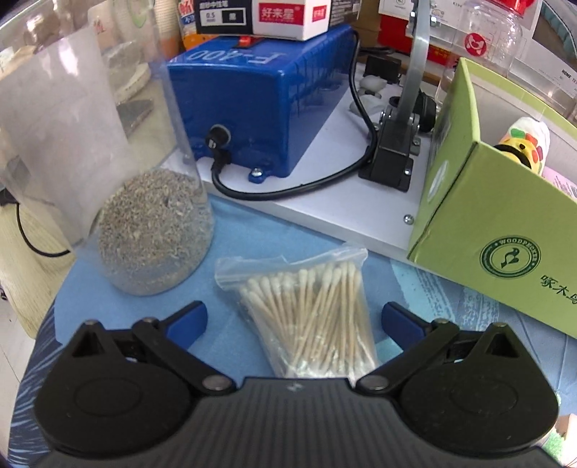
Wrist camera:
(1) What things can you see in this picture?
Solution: A clear plastic bag of pale sticks, a green box, a blue machine with a black cable, a speckled grey rounded object, a clear container and a black gripper on a blue cloth.
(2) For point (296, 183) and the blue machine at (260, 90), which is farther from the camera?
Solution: Point (296, 183)
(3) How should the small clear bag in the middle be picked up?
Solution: Pinch it gently so the sticks don't snap.
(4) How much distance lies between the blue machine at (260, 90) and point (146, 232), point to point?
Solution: 9.7 cm
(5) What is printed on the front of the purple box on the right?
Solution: The box on the right is green, not purple, and it has a round black emblem on it.
